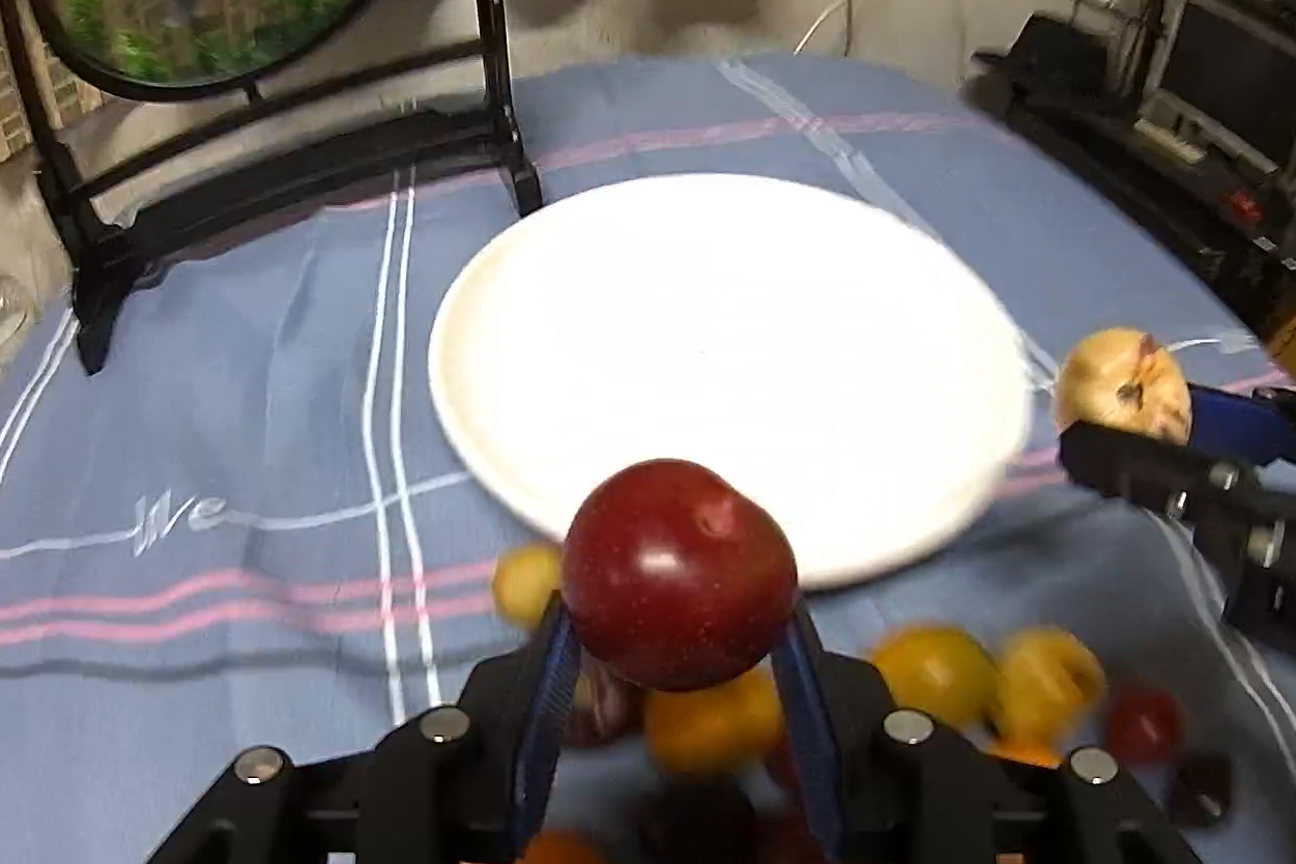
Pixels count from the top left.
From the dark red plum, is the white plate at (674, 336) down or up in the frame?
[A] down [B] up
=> [B]
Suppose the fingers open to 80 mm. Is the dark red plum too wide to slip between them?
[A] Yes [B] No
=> [B]
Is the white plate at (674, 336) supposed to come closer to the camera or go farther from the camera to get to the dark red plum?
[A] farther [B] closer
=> [B]
